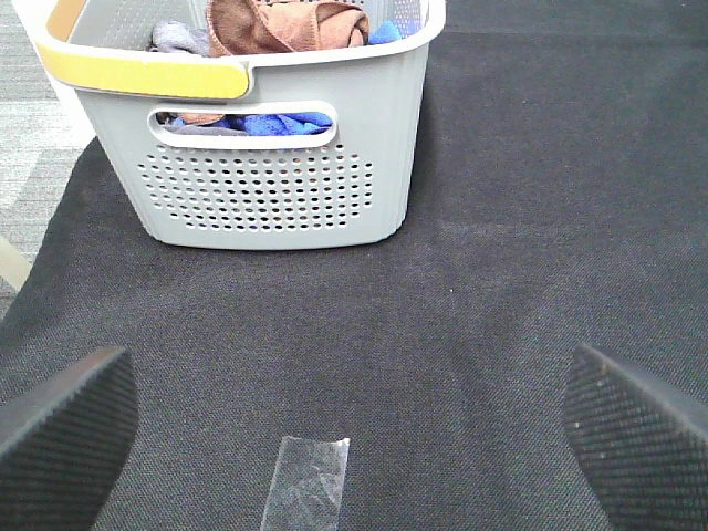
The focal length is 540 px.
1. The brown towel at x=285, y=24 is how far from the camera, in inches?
Depth: 21.3 inches.
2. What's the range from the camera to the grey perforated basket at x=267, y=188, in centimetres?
Around 40.8 centimetres.
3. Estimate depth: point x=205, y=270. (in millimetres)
The camera is 462 millimetres from point x=205, y=270.
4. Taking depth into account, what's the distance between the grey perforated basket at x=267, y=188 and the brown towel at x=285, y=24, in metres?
Roughly 0.218 metres in a straight line.
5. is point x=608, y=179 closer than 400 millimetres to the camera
no
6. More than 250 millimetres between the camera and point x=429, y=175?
yes
